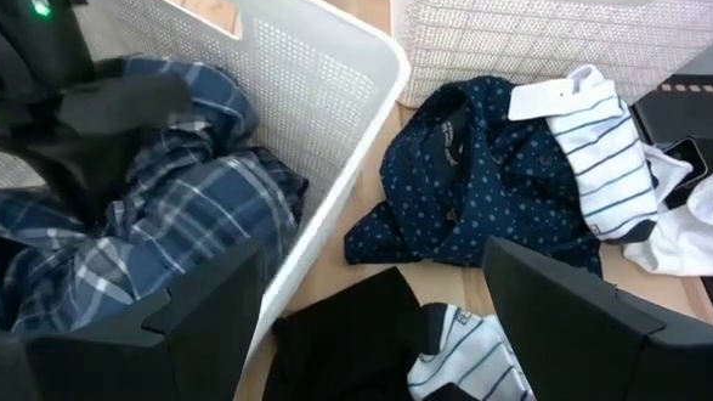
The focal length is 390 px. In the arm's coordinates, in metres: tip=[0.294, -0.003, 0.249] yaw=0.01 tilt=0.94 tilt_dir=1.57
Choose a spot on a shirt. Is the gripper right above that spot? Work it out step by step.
Shirt: pixel (46, 274)
Spot straight below the gripper: (348, 377)
Offset right in the image ≈ -0.179 m
Offset up in the image ≈ 0.037 m
Image right, in the arm's axes = (cos(yaw), sin(yaw)) = (cos(0.01), sin(0.01)) = (1.000, 0.010)
Image up, in the arm's axes = (-sin(yaw), cos(yaw)) = (-0.010, 1.000)
Move = offset right * image right + offset up * image up = -0.179 * (1.000, 0.010) + 0.037 * (-0.010, 1.000) = (-0.179, 0.035) m
Target = tip + move = (0.294, -0.003) + (-0.179, 0.035) = (0.115, 0.032) m
Length of the move = sqrt((-0.179)^2 + 0.035^2) = 0.182 m
Lined up (within 0.02 m)? 0.182 >= 0.02, so no
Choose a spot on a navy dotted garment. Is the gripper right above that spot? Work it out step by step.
Navy dotted garment: pixel (477, 175)
Spot straight below the gripper: (348, 377)
Offset right in the image ≈ 0.116 m
Offset up in the image ≈ 0.158 m
Image right, in the arm's axes = (cos(yaw), sin(yaw)) = (cos(0.01), sin(0.01)) = (1.000, 0.010)
Image up, in the arm's axes = (-sin(yaw), cos(yaw)) = (-0.010, 1.000)
Move = offset right * image right + offset up * image up = 0.116 * (1.000, 0.010) + 0.158 * (-0.010, 1.000) = (0.114, 0.159) m
Target = tip + move = (0.294, -0.003) + (0.114, 0.159) = (0.408, 0.156) m
Length of the move = sqrt(0.114^2 + 0.159^2) = 0.196 m
Lined up (within 0.02 m)? 0.196 >= 0.02, so no
